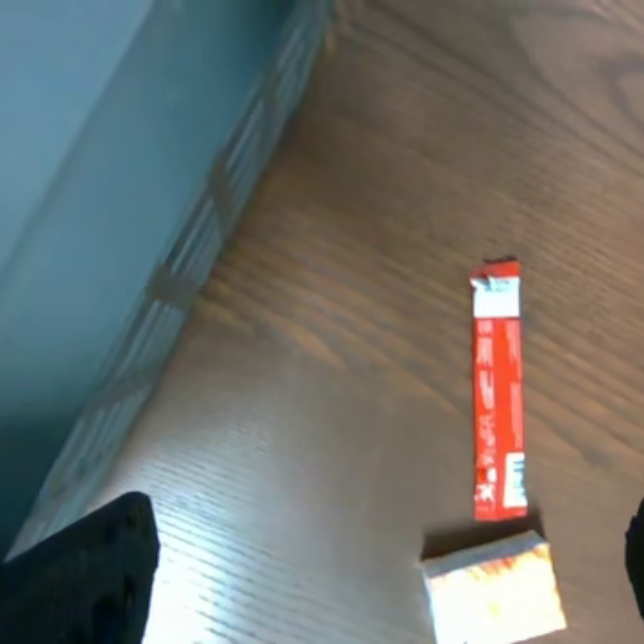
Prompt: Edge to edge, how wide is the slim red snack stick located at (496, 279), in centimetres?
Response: Something like 2.8 cm.

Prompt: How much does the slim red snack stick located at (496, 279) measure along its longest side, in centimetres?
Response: I'd guess 15.8 cm.

